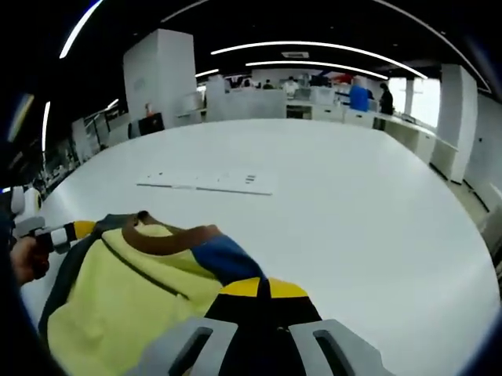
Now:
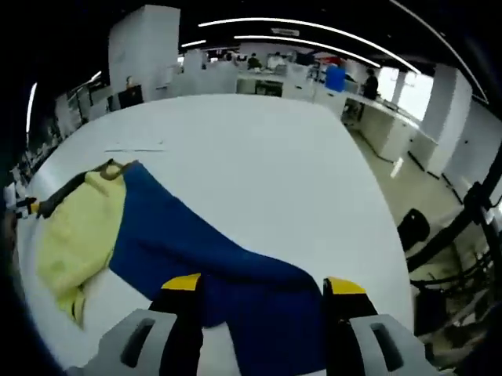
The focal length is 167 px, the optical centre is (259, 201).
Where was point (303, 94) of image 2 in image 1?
[333, 117]
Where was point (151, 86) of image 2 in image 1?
[172, 114]
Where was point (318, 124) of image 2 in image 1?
[400, 155]
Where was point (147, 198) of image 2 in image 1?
hidden
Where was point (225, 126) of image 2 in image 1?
[325, 158]
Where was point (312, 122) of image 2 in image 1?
[394, 152]
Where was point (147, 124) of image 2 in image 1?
[195, 149]
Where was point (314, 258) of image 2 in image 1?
out of view
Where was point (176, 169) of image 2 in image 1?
[322, 234]
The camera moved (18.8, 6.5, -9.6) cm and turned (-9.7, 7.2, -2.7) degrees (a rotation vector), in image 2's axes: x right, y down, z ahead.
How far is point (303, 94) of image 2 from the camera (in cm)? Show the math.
Match in image 1: (333, 117)
Lens distortion: too large to triangulate
Depth by eye ≈ 164.8 cm
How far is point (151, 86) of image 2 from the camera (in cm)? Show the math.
Match in image 1: (172, 114)
Lens distortion: too large to triangulate
Depth by eye ≈ 179.2 cm
